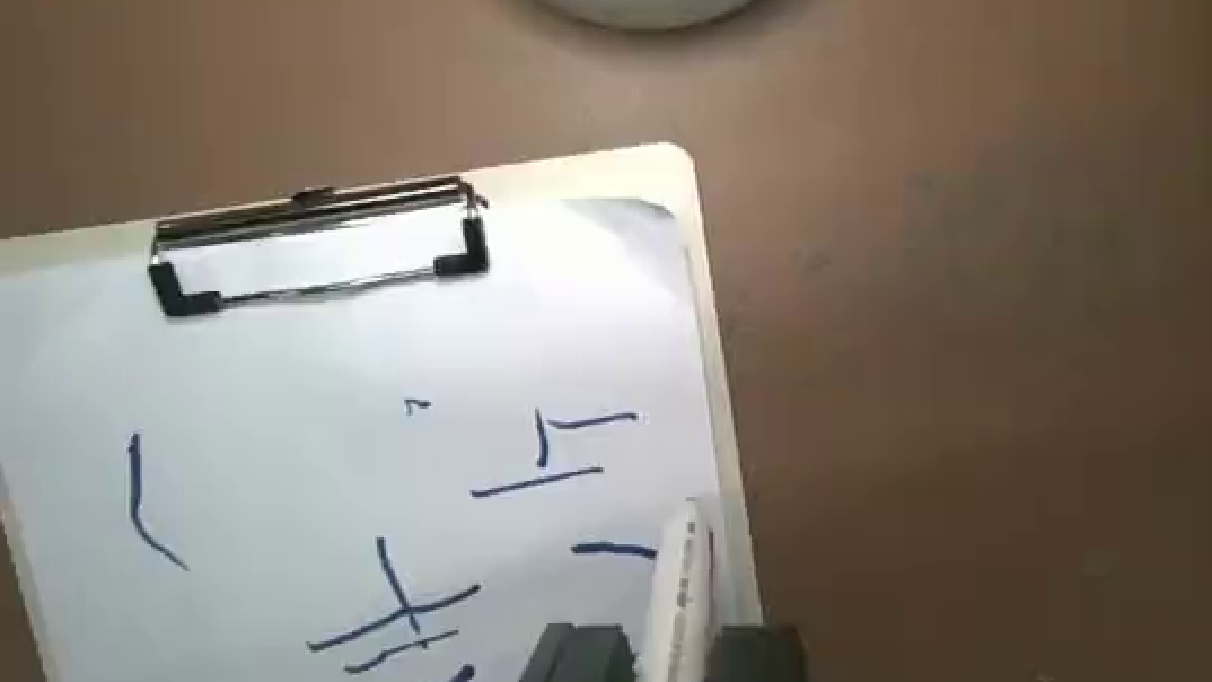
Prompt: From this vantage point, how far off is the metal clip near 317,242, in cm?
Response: roughly 25.3 cm

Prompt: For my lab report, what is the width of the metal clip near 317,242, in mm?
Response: roughly 31 mm

